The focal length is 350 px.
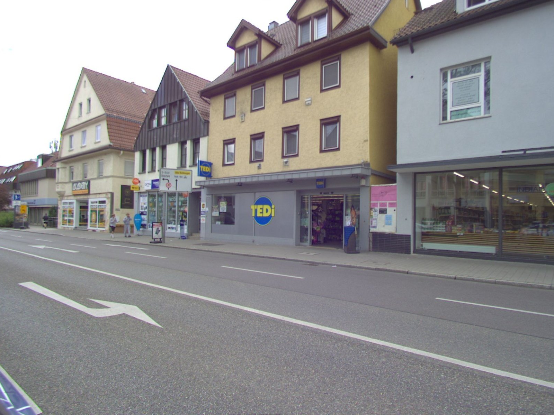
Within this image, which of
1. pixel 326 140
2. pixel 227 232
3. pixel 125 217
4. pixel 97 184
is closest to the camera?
pixel 326 140

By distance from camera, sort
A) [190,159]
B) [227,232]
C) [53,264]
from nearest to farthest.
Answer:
[53,264], [227,232], [190,159]

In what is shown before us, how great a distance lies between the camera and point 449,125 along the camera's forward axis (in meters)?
12.2

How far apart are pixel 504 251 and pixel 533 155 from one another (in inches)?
125

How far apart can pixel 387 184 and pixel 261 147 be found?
726cm

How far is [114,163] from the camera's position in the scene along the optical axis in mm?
29058

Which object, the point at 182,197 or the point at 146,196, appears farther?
the point at 146,196

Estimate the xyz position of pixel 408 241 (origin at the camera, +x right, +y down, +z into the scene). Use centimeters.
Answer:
(489, 124, 1296)

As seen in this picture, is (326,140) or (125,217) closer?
(326,140)

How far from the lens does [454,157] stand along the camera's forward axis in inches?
475

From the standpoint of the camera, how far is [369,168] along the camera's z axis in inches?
541

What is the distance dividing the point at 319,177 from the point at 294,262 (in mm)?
4524

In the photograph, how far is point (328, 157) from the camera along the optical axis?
15369 millimetres

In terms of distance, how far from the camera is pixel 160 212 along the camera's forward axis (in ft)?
80.8

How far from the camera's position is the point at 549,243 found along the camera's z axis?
36.2 feet

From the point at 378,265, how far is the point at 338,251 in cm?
396

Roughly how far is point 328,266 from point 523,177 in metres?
7.63

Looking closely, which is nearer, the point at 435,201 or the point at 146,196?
the point at 435,201

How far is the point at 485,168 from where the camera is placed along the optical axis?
38.1 ft

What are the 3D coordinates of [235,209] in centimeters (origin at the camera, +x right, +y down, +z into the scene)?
(-230, 11, 1902)

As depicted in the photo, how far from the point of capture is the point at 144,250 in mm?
15870

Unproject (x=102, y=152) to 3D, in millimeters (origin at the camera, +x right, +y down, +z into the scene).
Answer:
(-14956, -4571, 29209)

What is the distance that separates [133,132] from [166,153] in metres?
9.69
